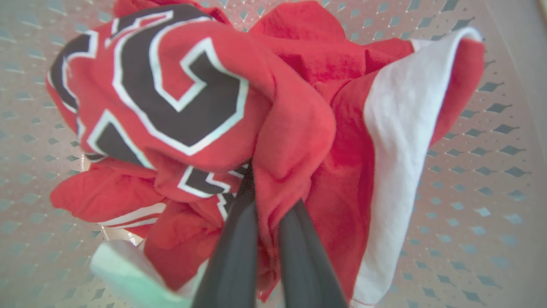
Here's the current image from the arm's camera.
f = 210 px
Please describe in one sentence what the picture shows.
A dark two-fingered gripper reaches toward a crumpled red garment with white trim and black markings outlined in white, which lies in a pale perforated basket.

At what distance from the camera does the perforated basket floor seen at <491, 171> appear?
0.119 m

From the camera, how far is the surface at <497, 243>?
0.108 m

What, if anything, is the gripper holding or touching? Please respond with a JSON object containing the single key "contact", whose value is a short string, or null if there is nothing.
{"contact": "red fabric"}

Give the depth of the surface at <51, 289> relative to the camera.
0.110 m

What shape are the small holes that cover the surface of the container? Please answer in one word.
Diamond

